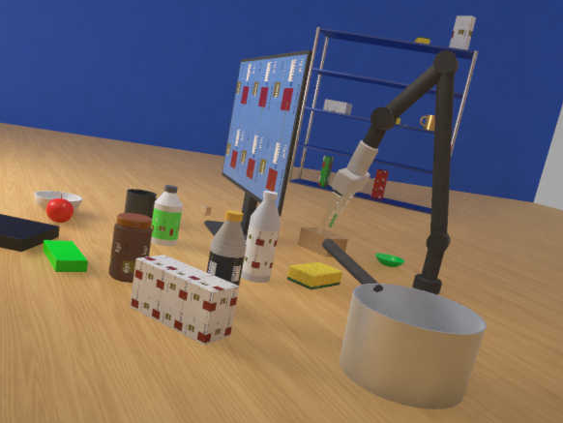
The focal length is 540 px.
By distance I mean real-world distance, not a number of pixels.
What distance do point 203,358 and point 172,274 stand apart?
0.478 ft

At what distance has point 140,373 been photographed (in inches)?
27.15

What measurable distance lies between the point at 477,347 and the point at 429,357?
8.7cm

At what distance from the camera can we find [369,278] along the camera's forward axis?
0.912 meters

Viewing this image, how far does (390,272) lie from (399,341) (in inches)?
30.04

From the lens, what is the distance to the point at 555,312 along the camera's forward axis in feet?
4.586

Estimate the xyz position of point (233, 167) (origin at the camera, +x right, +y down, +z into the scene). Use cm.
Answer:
(-14.8, -13.4, 169.6)

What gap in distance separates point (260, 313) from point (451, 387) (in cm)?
37.0

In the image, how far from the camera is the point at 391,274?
57.47 inches

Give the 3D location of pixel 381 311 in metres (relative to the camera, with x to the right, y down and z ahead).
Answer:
(0.169, 0.168, 0.910)

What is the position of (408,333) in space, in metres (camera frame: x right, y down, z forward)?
(0.171, 0.164, 0.722)

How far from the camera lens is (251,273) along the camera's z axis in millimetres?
1158

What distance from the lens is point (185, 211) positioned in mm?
1761

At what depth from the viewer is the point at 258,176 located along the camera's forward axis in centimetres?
144.4

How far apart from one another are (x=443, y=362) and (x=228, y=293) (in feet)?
1.067

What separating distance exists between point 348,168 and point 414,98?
0.226 metres

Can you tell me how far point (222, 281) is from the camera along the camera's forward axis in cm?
84.9

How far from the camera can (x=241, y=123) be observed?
65.83 inches
